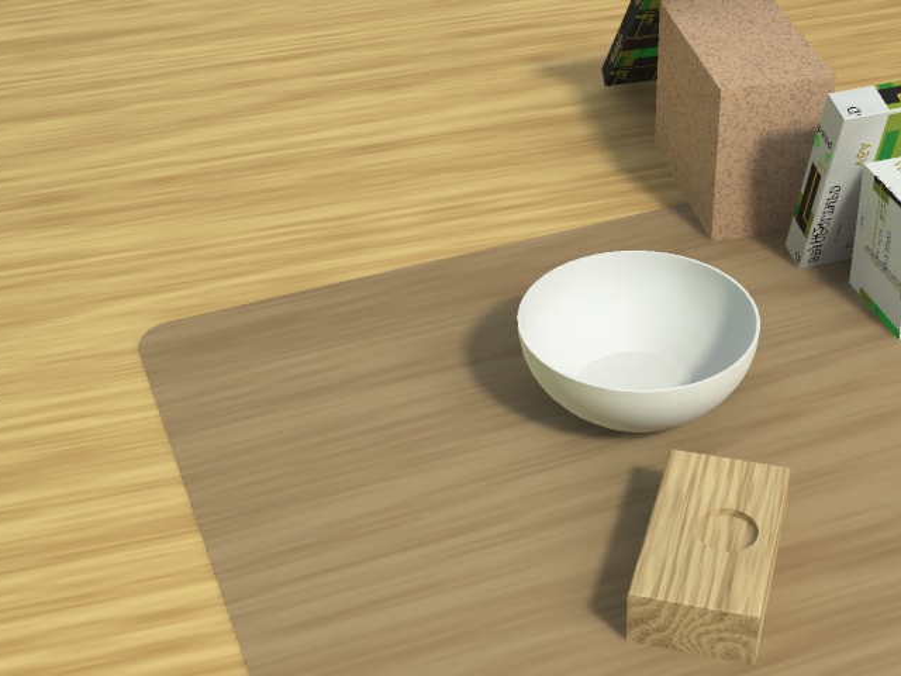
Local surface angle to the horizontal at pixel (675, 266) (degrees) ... 84°
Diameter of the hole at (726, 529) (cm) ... 2 cm
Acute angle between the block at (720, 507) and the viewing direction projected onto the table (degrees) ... 19°
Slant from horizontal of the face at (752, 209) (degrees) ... 90°
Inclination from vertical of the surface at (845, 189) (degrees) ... 15°
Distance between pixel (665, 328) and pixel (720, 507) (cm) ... 11 cm
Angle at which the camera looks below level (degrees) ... 36°
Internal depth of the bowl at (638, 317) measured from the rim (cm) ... 3 cm
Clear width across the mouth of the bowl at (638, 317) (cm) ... 8 cm
